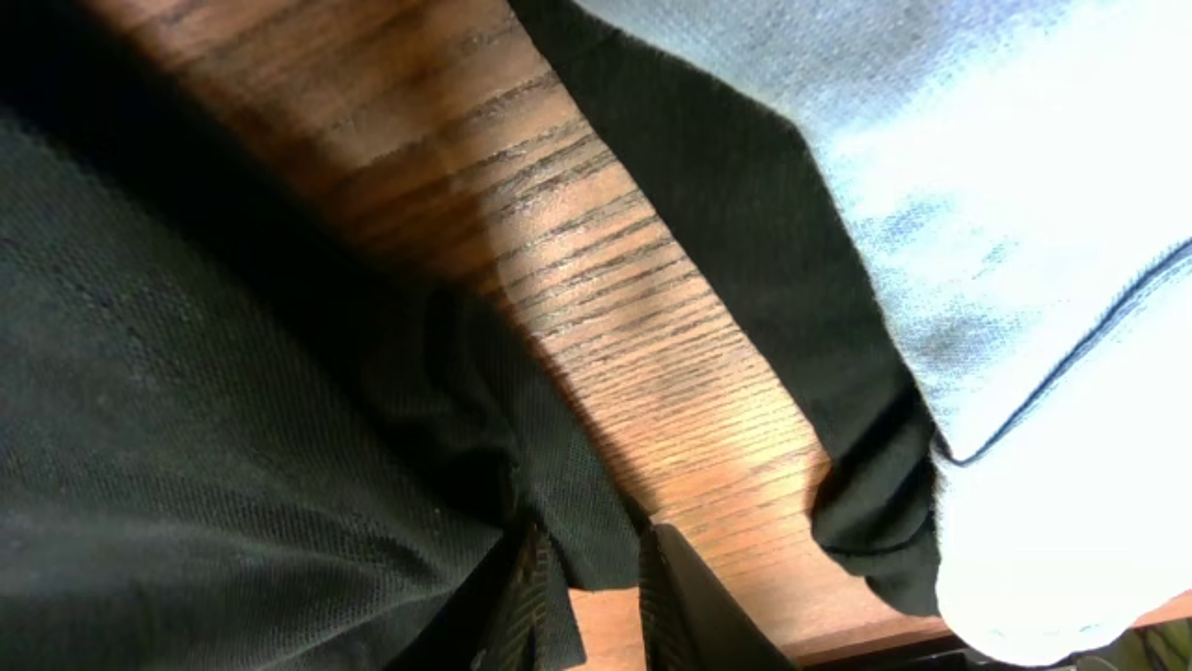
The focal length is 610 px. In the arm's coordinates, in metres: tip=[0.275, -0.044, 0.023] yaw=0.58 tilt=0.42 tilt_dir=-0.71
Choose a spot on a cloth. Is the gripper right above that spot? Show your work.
Cloth: at (988, 114)
Where the gripper would land: (573, 415)
Error right in the picture ≈ 0.043 m
Error up in the picture ≈ 0.064 m
Picture right, in the arm's axes = (cos(yaw), sin(yaw)) = (cos(0.58), sin(0.58)) = (0.836, 0.548)
Picture up, in the arm's axes = (-sin(yaw), cos(yaw)) = (-0.548, 0.836)
Move = error right × picture right + error up × picture up = 0.043 × (0.836, 0.548) + 0.064 × (-0.548, 0.836) = (0.001, 0.077) m
Goal = tip + move = (0.275, -0.044) + (0.001, 0.077) = (0.276, 0.033) m
Length of the move = √(0.001² + 0.077²) = 0.077 m
Lined up (within 0.02 m)? 0.077 ≥ 0.02, so no
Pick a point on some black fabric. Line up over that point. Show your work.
Black fabric: at (714, 157)
Where the gripper would land: (573, 415)
Error right in the picture ≈ 0.019 m
Error up in the picture ≈ 0.052 m
Picture right, in the arm's axes = (cos(yaw), sin(yaw)) = (cos(0.58), sin(0.58)) = (0.836, 0.548)
Picture up, in the arm's axes = (-sin(yaw), cos(yaw)) = (-0.548, 0.836)
Move = error right × picture right + error up × picture up = 0.019 × (0.836, 0.548) + 0.052 × (-0.548, 0.836) = (-0.013, 0.054) m
Goal = tip + move = (0.275, -0.044) + (-0.013, 0.054) = (0.262, 0.010) m
Length of the move = √((-0.013)² + 0.054²) = 0.056 m
Lined up already (within 0.02 m)? 0.056 ≥ 0.02, so no
